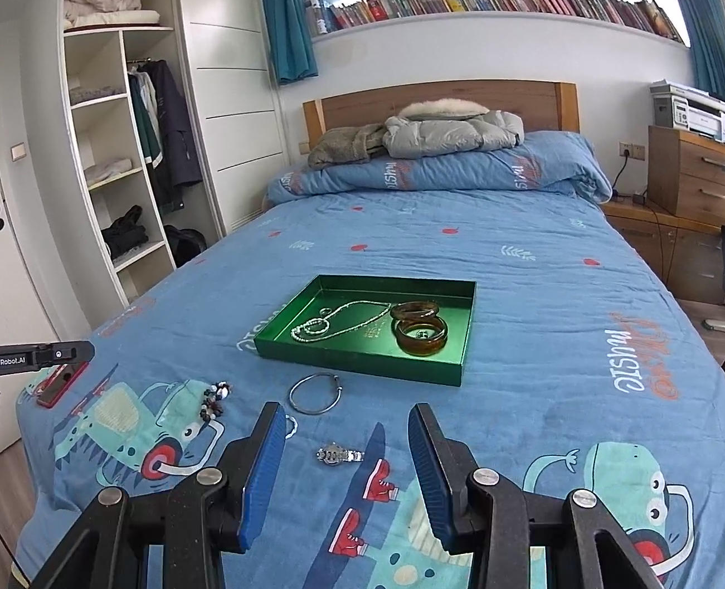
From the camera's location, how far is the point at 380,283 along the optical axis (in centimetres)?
62.3

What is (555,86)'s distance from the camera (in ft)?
4.364

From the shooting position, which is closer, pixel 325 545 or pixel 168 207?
pixel 325 545

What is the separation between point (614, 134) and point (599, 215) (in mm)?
856

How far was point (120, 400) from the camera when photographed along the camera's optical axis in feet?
1.512

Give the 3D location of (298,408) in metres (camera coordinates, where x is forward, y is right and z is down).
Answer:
(0.399, -0.077, 0.139)

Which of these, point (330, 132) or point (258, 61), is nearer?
point (330, 132)

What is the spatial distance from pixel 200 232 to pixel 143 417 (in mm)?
1567

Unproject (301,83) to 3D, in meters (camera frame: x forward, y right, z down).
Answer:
(1.873, -0.367, -1.357)

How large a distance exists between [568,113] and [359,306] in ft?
5.400

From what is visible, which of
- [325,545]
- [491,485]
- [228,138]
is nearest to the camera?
[491,485]

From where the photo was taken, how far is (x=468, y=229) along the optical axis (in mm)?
916

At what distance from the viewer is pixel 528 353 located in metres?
0.427

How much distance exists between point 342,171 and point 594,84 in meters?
1.477

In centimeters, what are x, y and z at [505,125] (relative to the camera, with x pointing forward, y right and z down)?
(128.1, 62.4, -74.5)

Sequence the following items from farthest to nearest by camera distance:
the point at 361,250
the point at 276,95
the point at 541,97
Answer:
the point at 276,95 > the point at 541,97 > the point at 361,250

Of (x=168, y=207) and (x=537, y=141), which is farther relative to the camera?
(x=168, y=207)

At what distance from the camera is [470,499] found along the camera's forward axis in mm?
71

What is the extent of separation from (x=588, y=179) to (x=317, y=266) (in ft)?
3.854

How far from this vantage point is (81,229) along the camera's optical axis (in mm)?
1030

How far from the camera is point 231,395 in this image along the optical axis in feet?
1.445

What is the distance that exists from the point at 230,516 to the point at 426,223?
3.292 feet

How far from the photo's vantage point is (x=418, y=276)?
2.238 feet
